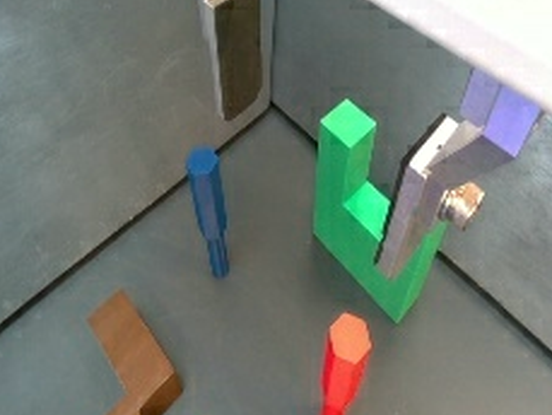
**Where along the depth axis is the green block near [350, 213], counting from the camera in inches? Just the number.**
11.8

